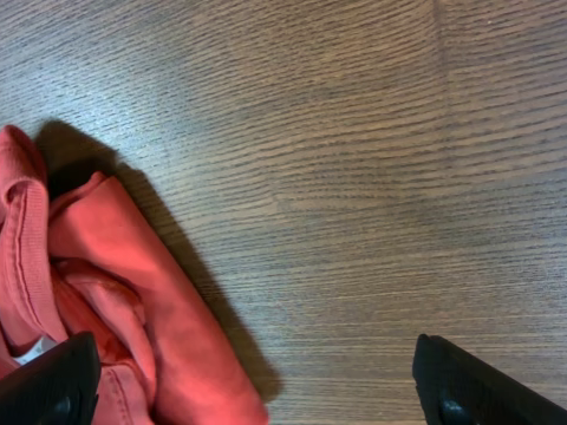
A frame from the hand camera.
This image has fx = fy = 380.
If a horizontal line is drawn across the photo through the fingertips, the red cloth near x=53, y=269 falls above it.
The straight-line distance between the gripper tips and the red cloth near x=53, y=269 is 13.3 centimetres.
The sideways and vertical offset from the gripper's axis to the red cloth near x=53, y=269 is 10.1 centimetres left and 3.0 centimetres down.
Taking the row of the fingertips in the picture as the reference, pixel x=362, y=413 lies below it.
